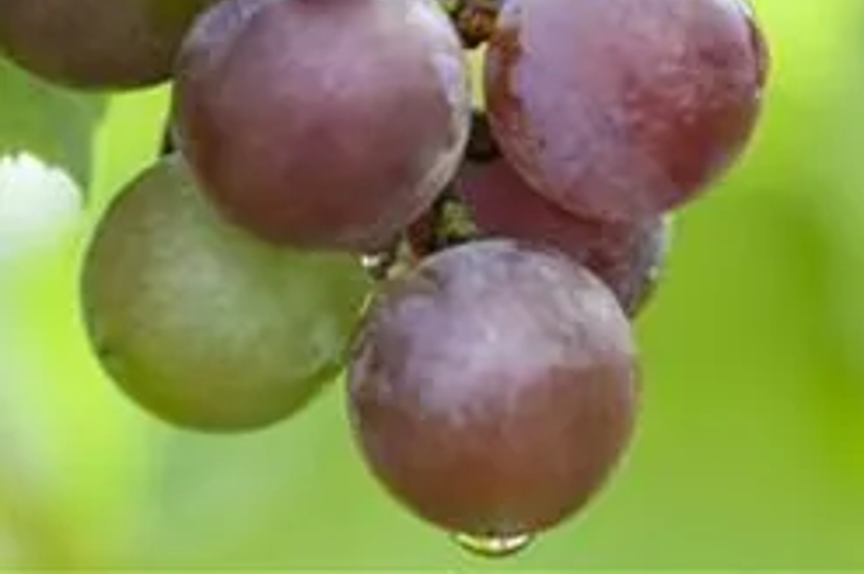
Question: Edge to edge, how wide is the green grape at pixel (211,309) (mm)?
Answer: 16 millimetres

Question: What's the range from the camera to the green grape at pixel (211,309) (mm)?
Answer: 330 millimetres

